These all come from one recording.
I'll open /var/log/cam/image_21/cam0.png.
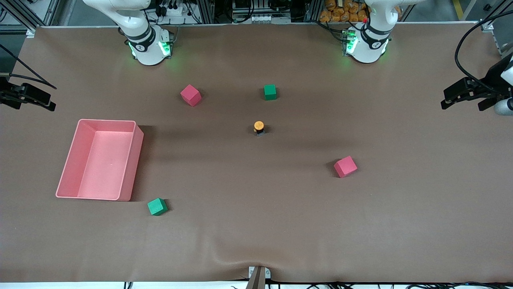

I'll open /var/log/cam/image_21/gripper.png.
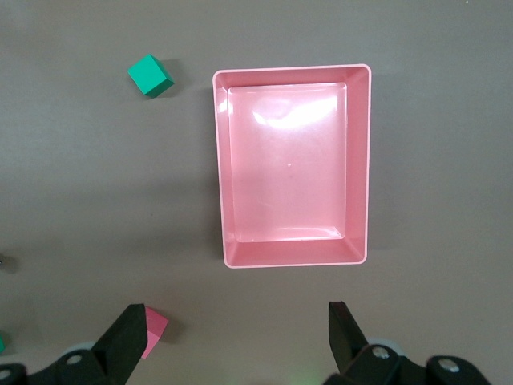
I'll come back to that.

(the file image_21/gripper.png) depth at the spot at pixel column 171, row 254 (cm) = 63
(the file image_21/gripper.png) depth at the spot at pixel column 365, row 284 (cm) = 63
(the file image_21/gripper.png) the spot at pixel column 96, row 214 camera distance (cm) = 61
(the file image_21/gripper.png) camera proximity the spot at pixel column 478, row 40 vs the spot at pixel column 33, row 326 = spot at pixel column 478, row 40
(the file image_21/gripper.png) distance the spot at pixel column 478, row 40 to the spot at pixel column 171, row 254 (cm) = 69
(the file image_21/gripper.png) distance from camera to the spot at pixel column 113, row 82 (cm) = 56
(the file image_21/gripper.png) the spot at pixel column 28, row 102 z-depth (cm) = 57
